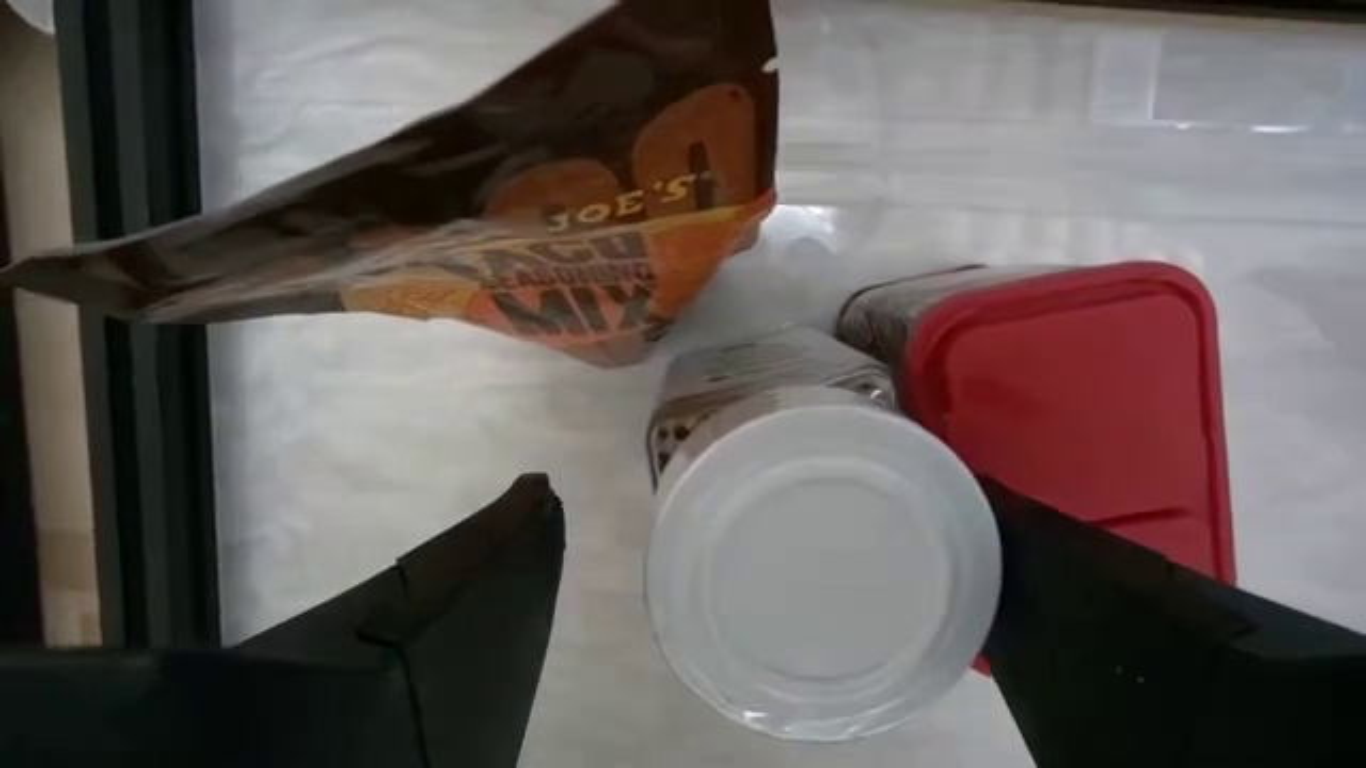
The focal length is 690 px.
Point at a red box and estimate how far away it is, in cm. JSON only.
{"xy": [1078, 395], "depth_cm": 10.7}
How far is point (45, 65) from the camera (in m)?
0.179
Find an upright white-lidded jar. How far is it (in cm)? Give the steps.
Position in the image: (822, 555)
Edge pixels: (652, 535), (997, 535)
Span in the image = 997 - 652 = 345 px
Physical span ~ 4.1 cm
Depth = focal length * physical span / span in the image = 690 * 4.1 / 345 = 8.2 cm
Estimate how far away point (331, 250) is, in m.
0.080
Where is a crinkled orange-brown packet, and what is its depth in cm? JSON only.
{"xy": [513, 214], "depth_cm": 8.1}
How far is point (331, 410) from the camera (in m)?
0.195
